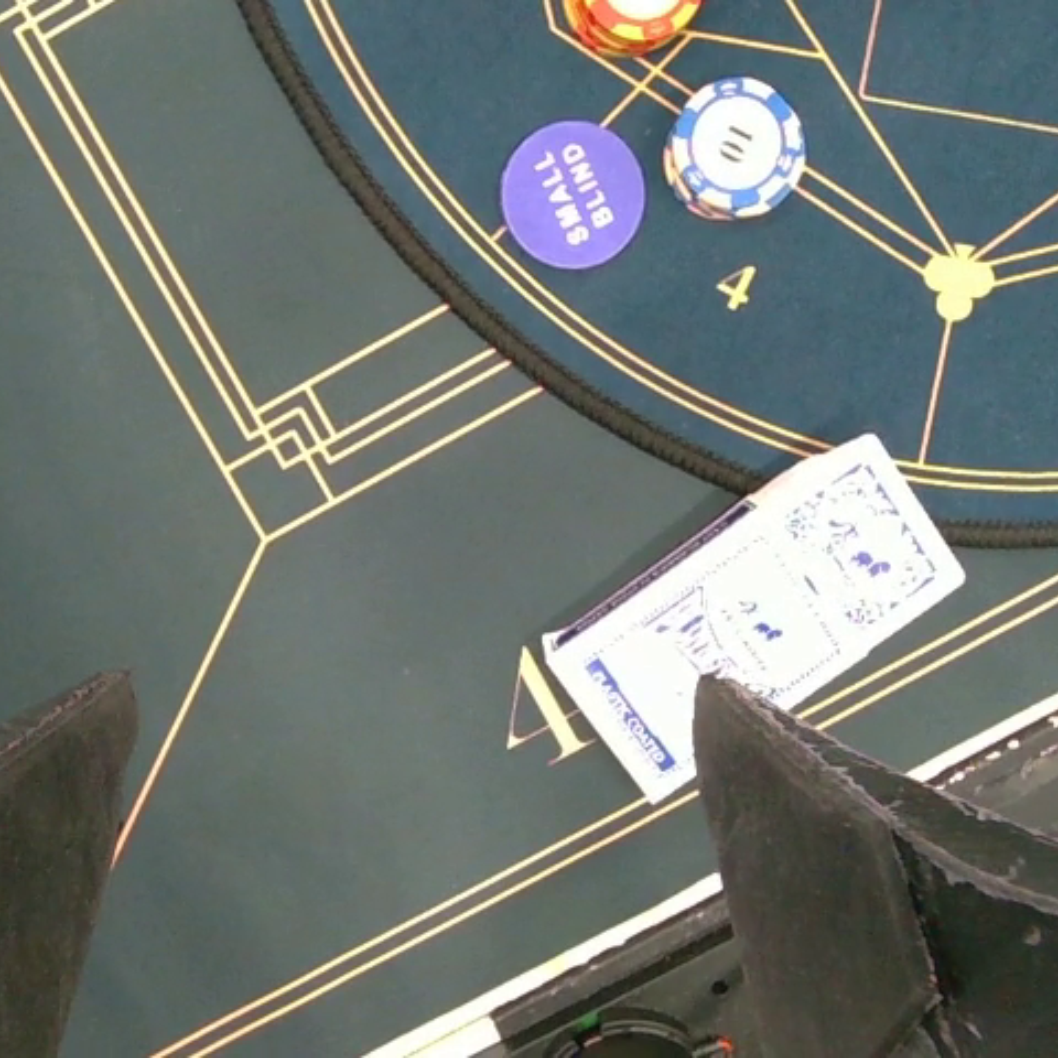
Is the purple button disc less broad than 3.3 in?
=> Yes.
Which way does the blue-and-white striped chip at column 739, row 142 need to move, left or right, to be horizontally centred in the photo?
=> left
Is the blue-and-white striped chip more than 4 in wide?
=> No.
